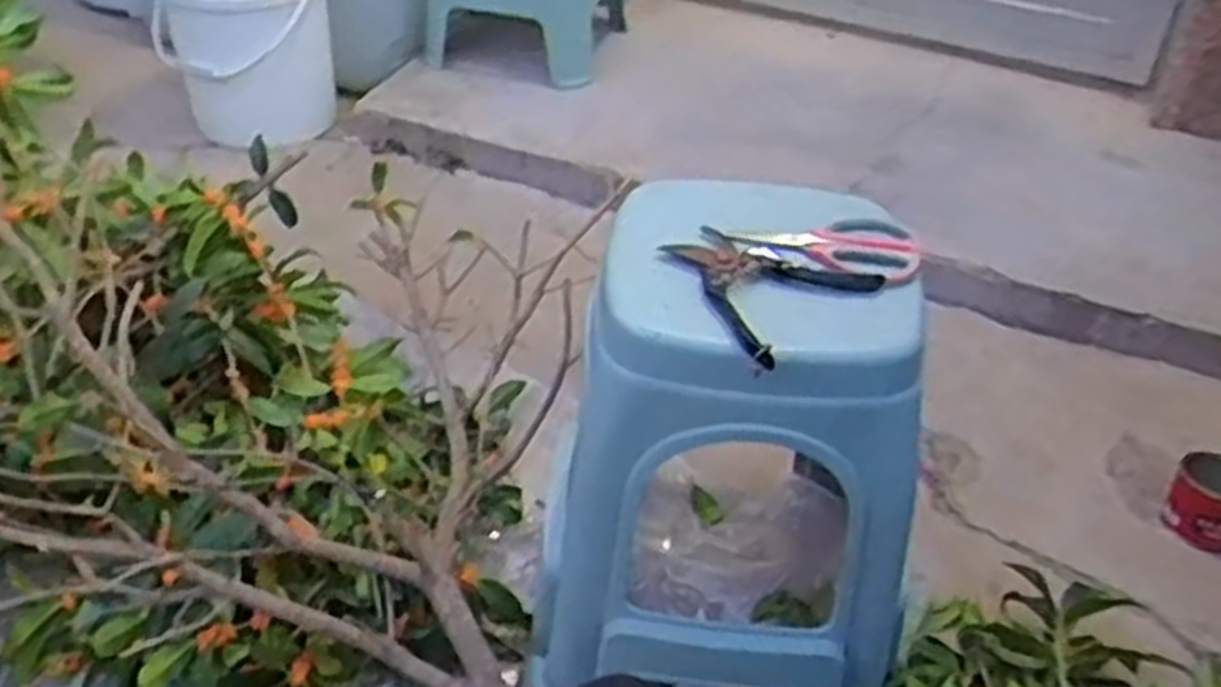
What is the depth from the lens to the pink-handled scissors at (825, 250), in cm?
94.1
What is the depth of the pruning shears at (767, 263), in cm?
91.6
